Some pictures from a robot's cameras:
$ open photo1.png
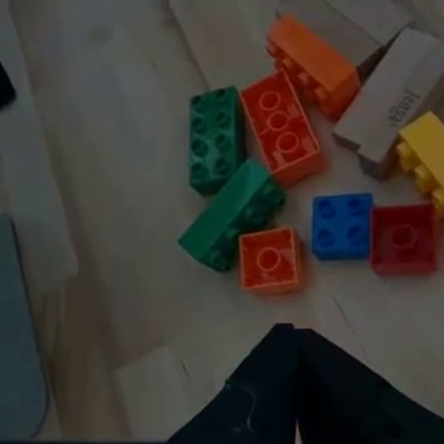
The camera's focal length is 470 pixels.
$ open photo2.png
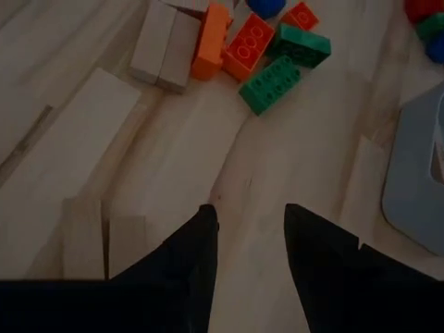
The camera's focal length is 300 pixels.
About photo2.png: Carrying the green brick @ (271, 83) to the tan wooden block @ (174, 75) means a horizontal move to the left in the frame.
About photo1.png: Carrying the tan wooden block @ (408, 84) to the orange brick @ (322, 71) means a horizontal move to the left in the frame.
